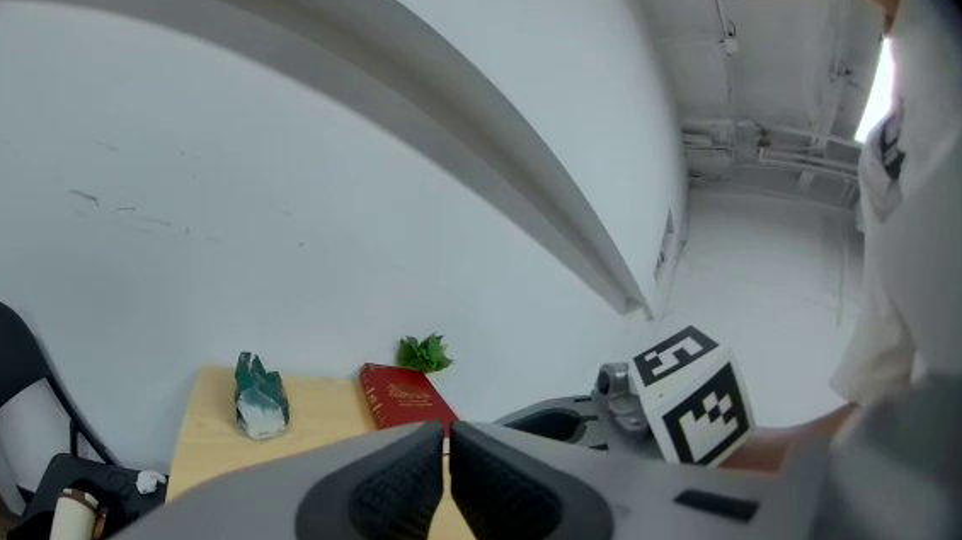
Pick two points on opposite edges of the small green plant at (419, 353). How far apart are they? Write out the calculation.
Real size ≈ 14.3 cm
Edges: (397, 353), (445, 353)
Size in pixels = 445 - 397 = 48 px
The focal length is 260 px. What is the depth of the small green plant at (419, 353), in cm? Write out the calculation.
Distance from the camera = focal length · real size / size in pixels = 260 · 14.3 / 48 = 77.5 cm
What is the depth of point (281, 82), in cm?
36.5
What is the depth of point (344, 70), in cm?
42.1
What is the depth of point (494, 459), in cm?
7.5
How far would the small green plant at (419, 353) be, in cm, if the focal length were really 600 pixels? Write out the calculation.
Distance from the camera = focal length · real size / size in pixels = 600 · 14.3 / 48 = 178.8 cm
